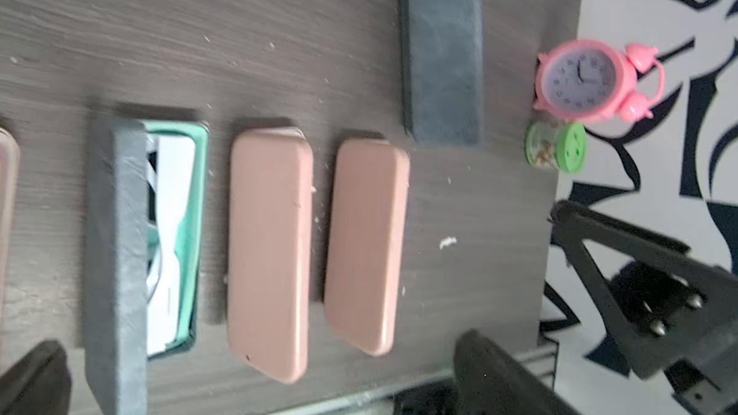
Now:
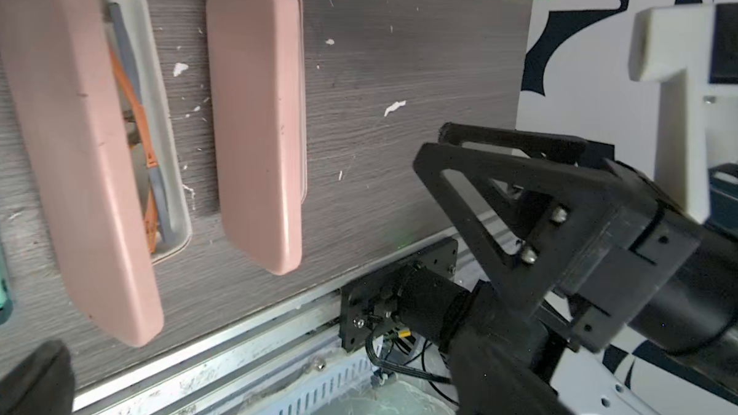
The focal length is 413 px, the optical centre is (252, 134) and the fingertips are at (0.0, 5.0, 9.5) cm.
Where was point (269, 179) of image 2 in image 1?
[378, 278]
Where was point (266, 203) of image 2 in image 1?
[373, 296]
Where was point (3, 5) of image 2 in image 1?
[243, 141]
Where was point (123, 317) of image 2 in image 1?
[282, 358]
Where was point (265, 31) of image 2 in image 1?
[387, 178]
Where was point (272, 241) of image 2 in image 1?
[373, 325]
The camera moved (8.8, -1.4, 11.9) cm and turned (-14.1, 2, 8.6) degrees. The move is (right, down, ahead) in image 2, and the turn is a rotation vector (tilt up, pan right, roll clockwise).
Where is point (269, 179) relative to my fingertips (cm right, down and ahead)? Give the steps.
In image 1: (378, 278)
Lens distortion: small
Corrected for the turn = (378, 278) rotated by (14.1, -2, -8.6) degrees = (368, 153)
Shift in x = 368 - 269 = 99 px
Pixels from centre = 368 - 252 = 116 px
Depth = (focal length × move right - pixels from centre × move ahead) / shift = (413 × 8.8 - 116 × 11.9) / 99 = (3634.4 - 1380.4) / 99 = 2254 / 99 = 22.8 cm
Right of the camera ≈ 1.0 cm
Down from the camera ≈ 2.3 cm
Offset = (right, down, depth) - fingertips = (1.0, 2.3, 22.8) - (0.0, 5.0, 9.5) = (1.0, -2.7, 13.3) cm
If I closed now, would that point be between the fingertips? no
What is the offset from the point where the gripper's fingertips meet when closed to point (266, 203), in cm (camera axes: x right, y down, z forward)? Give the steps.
In image 1: (373, 296)
Lens distortion: small
Corrected for the turn = (373, 296) rotated by (14.1, -2, -8.6) degrees = (365, 169)
Shift in x = 365 - 266 = 99 px
Pixels from centre = 365 - 252 = 113 px
Depth = (focal length × move right - pixels from centre × move ahead) / shift = (413 × 8.8 - 113 × 11.9) / 99 = (3634.4 - 1344.7) / 99 = 2289.7 / 99 = 23.1 cm
Right of the camera ≈ 0.8 cm
Down from the camera ≈ 3.6 cm
Offset = (right, down, depth) - fingertips = (0.8, 3.6, 23.1) - (0.0, 5.0, 9.5) = (0.8, -1.4, 13.6) cm
If I closed now, would that point be between the fingertips? no
